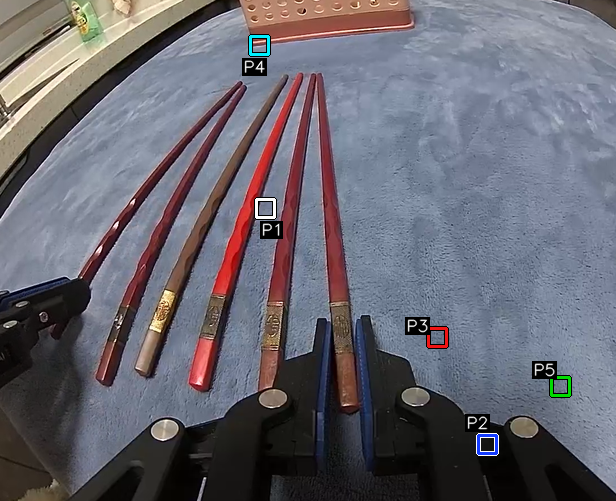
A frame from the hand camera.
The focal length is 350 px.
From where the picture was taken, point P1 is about 17 centimeters away.
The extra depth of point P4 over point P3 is 23 centimeters.
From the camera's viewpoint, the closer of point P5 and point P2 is point P2.
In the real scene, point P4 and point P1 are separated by 27 centimeters, point to point.
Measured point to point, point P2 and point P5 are 6 centimeters apart.
